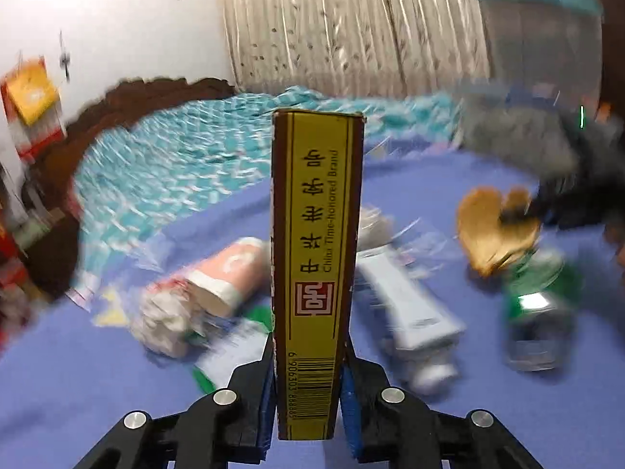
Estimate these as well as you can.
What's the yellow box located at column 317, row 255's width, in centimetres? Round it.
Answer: 2
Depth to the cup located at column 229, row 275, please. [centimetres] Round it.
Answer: 27
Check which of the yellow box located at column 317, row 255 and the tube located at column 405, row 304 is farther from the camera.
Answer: tube
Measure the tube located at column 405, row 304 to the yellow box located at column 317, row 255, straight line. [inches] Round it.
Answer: 5
